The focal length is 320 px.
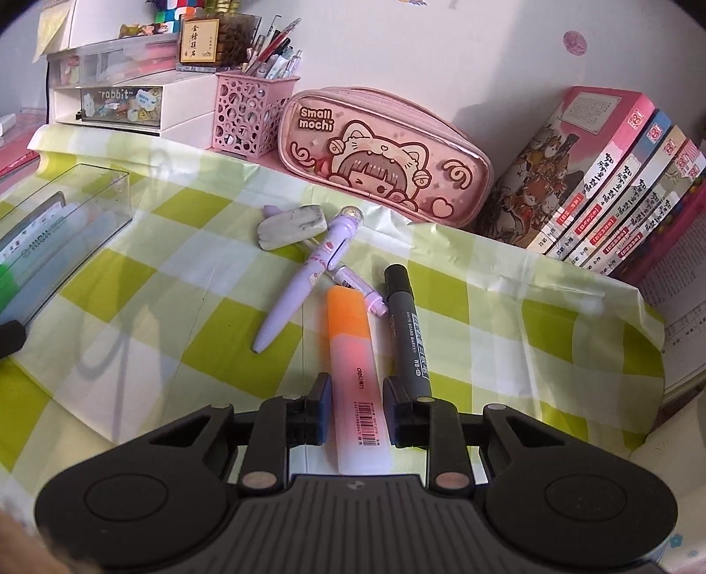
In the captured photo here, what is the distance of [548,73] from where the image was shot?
0.25 m

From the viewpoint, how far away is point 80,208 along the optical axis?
166 mm

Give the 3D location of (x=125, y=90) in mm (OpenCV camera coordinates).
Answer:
(-226, -214, 211)

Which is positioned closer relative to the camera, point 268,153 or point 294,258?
point 294,258

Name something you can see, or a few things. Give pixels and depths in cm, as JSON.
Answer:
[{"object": "orange highlighter", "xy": [353, 349], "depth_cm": 17.1}, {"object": "black marker", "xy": [406, 322], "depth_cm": 19.5}, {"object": "pink pencil case", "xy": [383, 164], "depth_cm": 29.4}, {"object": "pink pen holder", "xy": [247, 114], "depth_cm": 30.4}, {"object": "grey eraser", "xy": [291, 227], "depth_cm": 22.7}, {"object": "small lilac pen", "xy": [357, 287], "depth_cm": 21.3}]

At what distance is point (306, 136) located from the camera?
293 mm

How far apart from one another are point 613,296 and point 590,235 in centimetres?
5.9

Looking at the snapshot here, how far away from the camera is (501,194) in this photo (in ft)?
1.08

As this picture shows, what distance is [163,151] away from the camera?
25.1 centimetres

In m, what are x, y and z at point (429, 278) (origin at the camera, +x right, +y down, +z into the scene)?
(0.060, -0.023, 0.262)

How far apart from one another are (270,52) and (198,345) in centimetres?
30.7

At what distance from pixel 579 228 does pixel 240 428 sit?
0.864 feet

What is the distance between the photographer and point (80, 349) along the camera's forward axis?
13.4 centimetres

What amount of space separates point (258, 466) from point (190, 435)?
2.5 cm

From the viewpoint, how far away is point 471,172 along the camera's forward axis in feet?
0.94

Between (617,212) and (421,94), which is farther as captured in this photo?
(421,94)

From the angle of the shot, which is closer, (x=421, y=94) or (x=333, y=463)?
(x=333, y=463)

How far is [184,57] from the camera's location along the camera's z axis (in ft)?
0.85
